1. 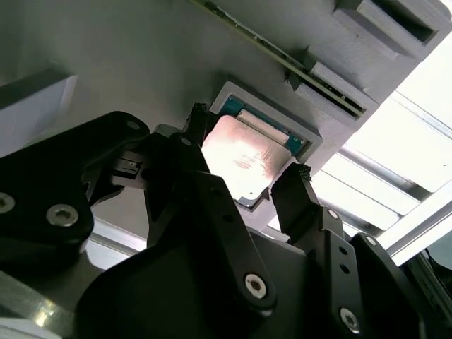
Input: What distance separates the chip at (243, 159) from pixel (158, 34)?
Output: about 74 millimetres
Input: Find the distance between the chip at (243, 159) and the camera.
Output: about 150 millimetres
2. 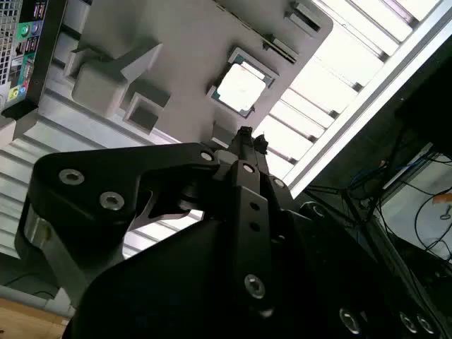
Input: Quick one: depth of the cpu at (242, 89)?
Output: about 308 millimetres
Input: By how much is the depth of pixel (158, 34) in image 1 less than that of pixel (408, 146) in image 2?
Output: 1121 millimetres
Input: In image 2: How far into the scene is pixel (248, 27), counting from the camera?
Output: about 277 millimetres
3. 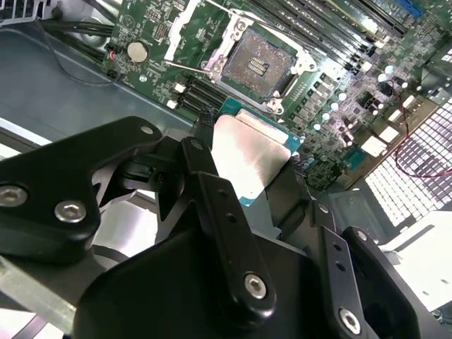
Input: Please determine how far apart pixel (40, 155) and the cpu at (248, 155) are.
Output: about 94 millimetres
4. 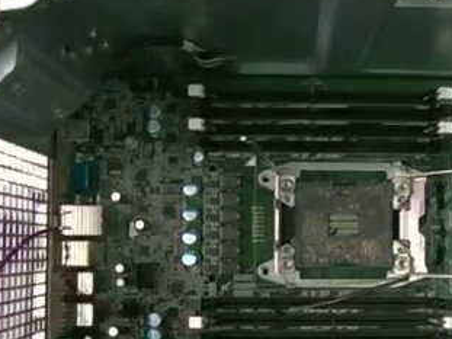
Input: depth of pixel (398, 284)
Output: about 335 millimetres
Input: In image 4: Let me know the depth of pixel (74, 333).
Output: about 341 millimetres
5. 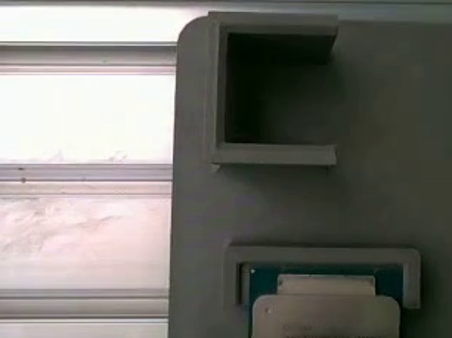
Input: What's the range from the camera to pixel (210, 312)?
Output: about 185 millimetres
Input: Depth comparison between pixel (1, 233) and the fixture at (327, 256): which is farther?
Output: pixel (1, 233)
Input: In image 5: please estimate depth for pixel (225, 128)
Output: about 149 millimetres
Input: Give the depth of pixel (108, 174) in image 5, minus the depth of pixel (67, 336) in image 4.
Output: -139 millimetres
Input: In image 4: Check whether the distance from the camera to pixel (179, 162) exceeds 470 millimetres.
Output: no
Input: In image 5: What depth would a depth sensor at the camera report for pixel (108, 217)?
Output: about 196 millimetres
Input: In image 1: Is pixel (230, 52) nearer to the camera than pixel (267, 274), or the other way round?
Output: pixel (267, 274)
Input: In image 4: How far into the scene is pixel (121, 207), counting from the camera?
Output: about 358 millimetres
